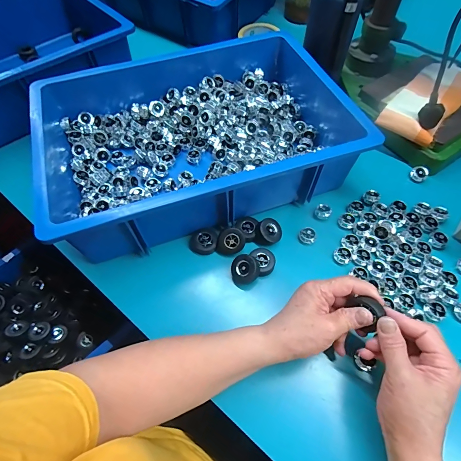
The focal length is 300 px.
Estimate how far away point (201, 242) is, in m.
0.42
